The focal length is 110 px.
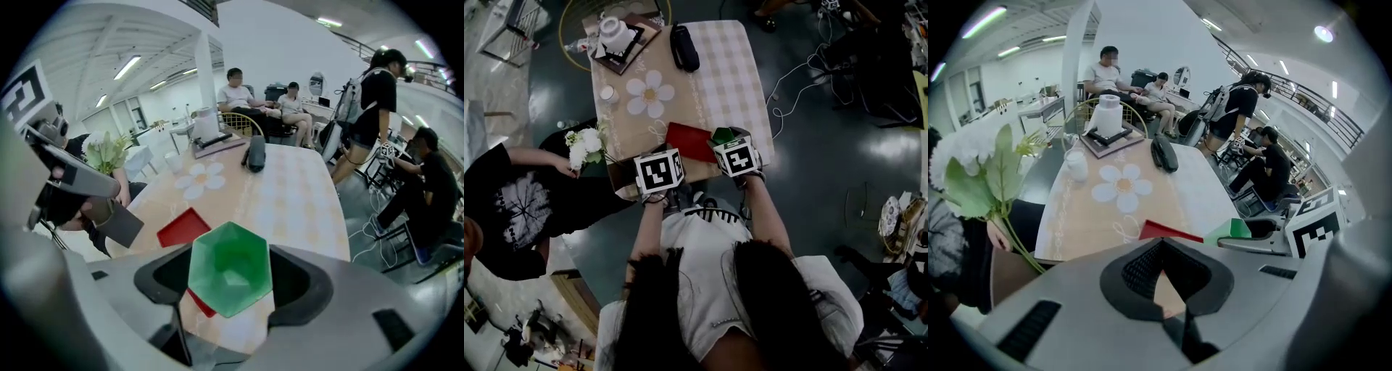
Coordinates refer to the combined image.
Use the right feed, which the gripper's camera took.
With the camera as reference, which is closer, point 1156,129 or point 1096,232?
point 1096,232

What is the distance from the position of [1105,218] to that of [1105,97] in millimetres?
356

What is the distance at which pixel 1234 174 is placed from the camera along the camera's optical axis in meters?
1.887

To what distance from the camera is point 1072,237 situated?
0.587ft

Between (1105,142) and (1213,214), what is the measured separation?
1.393ft

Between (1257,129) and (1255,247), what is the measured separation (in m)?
2.974

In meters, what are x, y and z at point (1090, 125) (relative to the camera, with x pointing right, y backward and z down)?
(-0.236, -0.302, -0.201)

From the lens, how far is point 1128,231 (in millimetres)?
229

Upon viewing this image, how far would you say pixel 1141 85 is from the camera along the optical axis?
4.926 ft

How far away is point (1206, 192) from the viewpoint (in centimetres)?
38.5

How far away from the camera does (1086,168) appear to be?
0.833 feet

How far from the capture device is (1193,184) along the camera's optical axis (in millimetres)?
390

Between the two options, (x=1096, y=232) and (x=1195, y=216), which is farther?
(x=1195, y=216)

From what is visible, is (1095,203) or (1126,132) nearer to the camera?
(1095,203)

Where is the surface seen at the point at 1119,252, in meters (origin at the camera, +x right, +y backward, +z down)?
(-0.033, -0.075, 0.053)

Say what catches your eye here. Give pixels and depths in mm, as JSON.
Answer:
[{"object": "cup", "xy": [1239, 228], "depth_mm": 178}, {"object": "tray", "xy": [1168, 231], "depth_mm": 253}]

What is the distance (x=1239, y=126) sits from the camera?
33.58 inches

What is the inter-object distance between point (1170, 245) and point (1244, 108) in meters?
1.253
